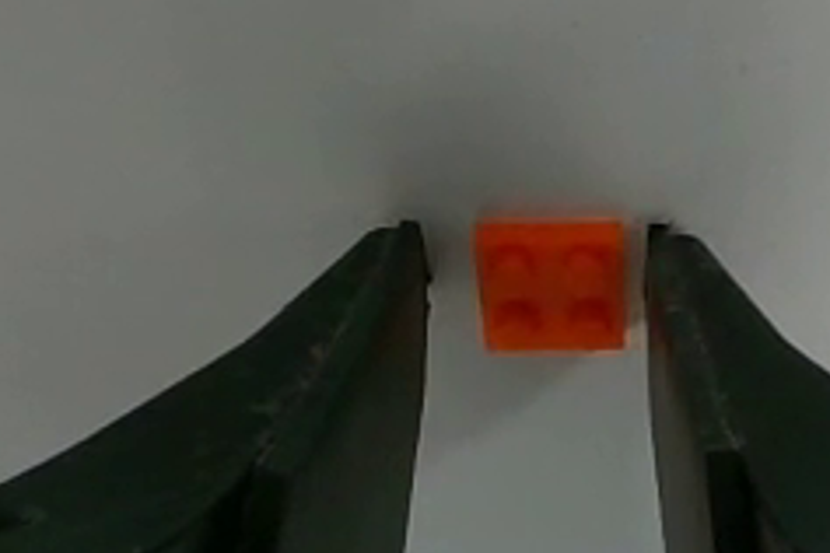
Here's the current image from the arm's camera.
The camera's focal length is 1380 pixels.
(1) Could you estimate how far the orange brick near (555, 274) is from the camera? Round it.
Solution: 15 cm
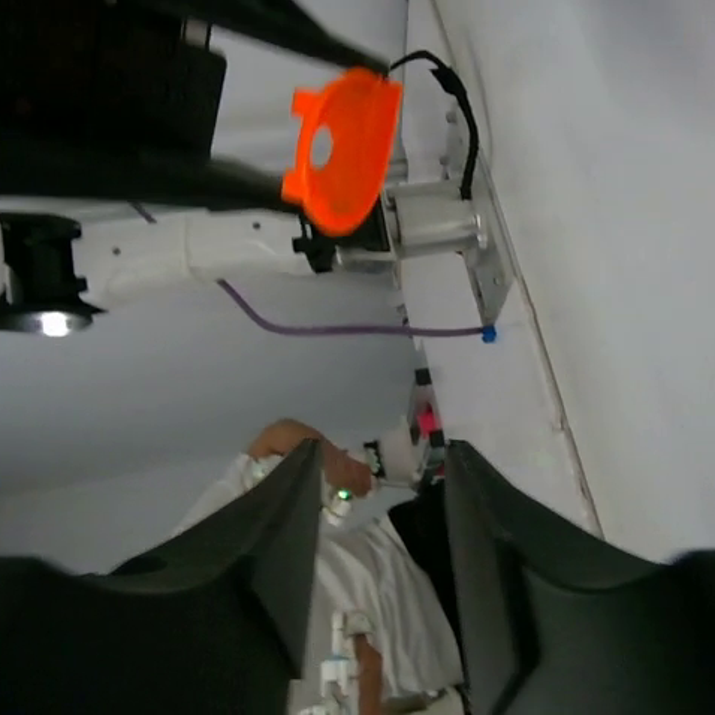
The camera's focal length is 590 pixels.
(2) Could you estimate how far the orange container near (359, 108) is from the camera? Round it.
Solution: 17 cm
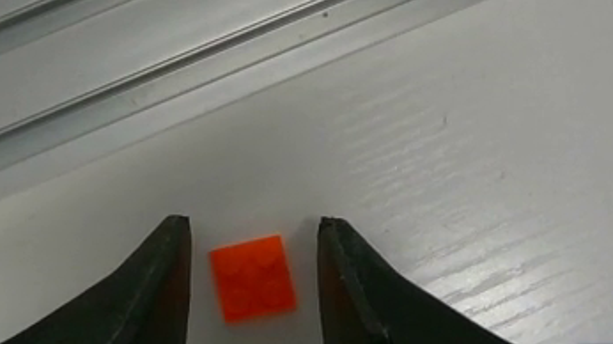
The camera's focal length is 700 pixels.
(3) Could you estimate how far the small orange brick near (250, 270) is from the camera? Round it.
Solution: 15 cm
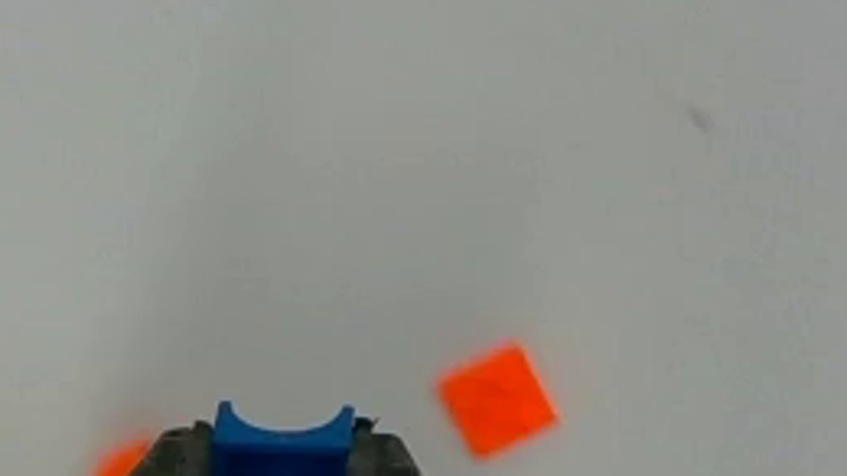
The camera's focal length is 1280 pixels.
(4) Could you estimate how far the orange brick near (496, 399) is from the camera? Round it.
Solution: 22 cm
